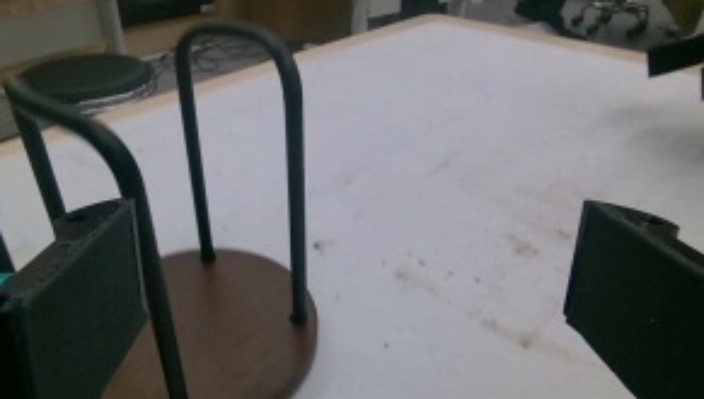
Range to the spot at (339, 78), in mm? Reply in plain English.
Seen from the camera, the spot at (339, 78) lies at a depth of 537mm.
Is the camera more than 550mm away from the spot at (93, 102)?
Yes
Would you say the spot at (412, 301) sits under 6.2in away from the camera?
No
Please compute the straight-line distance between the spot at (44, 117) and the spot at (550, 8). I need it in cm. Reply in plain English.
Measured in 3D, the distance from the spot at (44, 117) to the spot at (550, 8) is 289.5cm.
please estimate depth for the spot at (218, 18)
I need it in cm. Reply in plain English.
Measured from the camera, the spot at (218, 18) is 262.8cm away.
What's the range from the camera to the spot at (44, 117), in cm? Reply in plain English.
Measured from the camera, the spot at (44, 117) is 13.2cm away.
